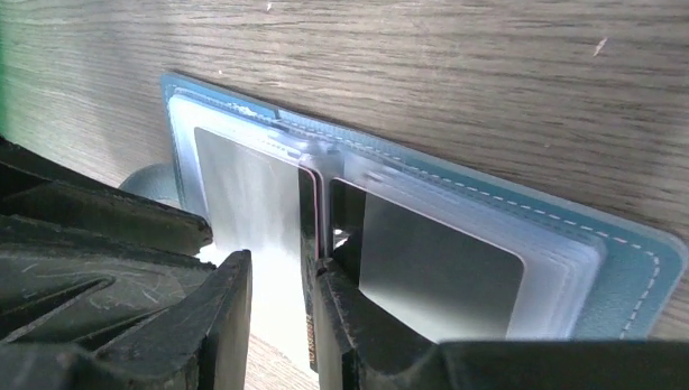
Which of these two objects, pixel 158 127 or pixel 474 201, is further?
pixel 158 127

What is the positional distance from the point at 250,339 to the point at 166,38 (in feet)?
0.452

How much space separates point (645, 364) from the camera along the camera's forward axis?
0.118ft

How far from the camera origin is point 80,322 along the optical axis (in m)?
0.150

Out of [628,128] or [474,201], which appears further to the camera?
[474,201]

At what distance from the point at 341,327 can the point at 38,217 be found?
11.9 cm

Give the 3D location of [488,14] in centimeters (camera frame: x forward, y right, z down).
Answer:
(9.8, 2.8, -3.5)

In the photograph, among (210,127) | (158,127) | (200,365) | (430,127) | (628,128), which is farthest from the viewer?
(158,127)

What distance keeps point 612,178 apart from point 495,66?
3.1 cm

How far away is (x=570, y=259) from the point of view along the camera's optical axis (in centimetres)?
11.1

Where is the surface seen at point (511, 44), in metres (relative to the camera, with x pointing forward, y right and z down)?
(0.099, 0.032, -0.029)

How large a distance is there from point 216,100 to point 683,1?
0.403 ft

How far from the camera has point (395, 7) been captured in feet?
0.359

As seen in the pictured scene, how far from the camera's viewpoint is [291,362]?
0.211 m

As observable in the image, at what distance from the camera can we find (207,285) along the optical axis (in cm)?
11.3

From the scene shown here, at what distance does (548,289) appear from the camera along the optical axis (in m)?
0.117

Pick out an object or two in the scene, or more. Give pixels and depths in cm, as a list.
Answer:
- upright credit card (310, 225): 15.8 cm

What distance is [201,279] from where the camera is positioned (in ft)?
0.533
